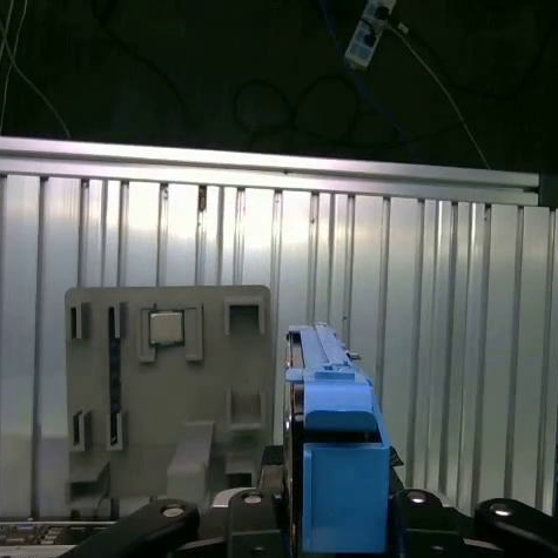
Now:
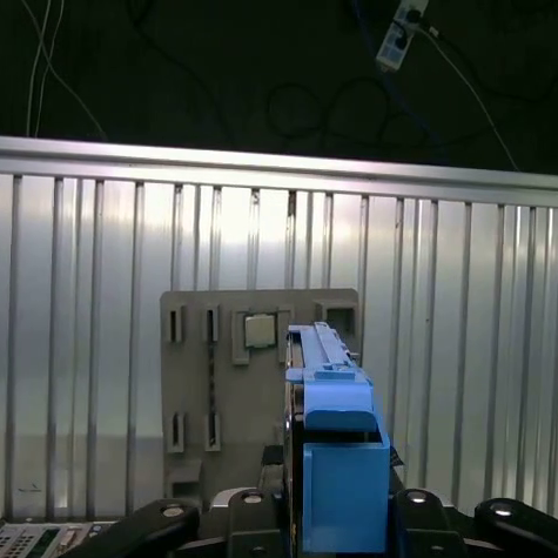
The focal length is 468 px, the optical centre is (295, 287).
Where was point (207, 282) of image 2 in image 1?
[115, 278]
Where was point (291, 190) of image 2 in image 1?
[202, 185]
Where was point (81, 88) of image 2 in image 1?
[46, 86]
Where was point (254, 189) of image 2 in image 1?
[163, 184]
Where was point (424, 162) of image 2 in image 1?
[394, 160]
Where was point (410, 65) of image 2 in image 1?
[379, 62]
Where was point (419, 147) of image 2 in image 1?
[389, 145]
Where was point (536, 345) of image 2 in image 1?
[458, 344]
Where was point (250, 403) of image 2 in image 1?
[158, 402]
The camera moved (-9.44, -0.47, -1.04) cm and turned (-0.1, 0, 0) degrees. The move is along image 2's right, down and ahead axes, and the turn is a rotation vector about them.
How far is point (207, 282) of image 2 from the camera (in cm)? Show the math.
Match in image 1: (115, 278)
Lens distortion: small
With the camera's turn undone = (115, 278) rotated by (0.1, 0, 0) degrees = (115, 277)
Disparity in x = 115 − 207 = -92 px
Pixels from centre = 115 − 295 = -180 px
Depth = (focal length × move right − pixels from centre × move ahead) / disparity = (468 × (-9.44) − (-180) × (-1.04)) / (-92) = (-4417.92 − 187.2) / (-92) = -4605.12 / (-92) = 50.1 cm
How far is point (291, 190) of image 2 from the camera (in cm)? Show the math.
Match in image 1: (202, 185)
Lens distortion: small
With the camera's turn undone = (202, 185) rotated by (0.1, 0, 0) degrees = (202, 184)
Disparity in x = 202 − 291 = -89 px
Pixels from centre = 202 − 295 = -93 px
Depth = (focal length × move right − pixels from centre × move ahead) / disparity = (468 × (-9.44) − (-93) × (-1.04)) / (-89) = (-4417.92 − 96.72) / (-89) = -4514.64 / (-89) = 50.7 cm
